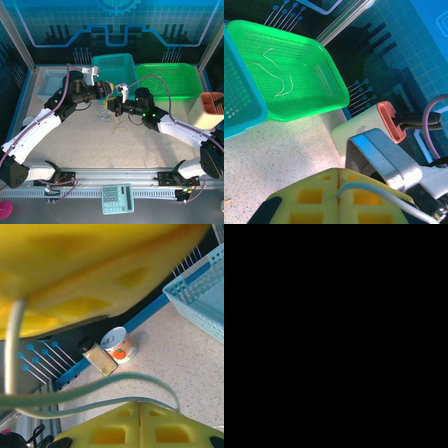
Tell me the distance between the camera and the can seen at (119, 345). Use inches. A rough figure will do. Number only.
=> 21
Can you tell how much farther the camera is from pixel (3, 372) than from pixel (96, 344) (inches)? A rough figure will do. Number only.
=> 5
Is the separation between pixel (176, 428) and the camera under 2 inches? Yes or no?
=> No
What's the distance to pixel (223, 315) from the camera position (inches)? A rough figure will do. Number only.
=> 18
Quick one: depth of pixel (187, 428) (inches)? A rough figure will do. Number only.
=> 3
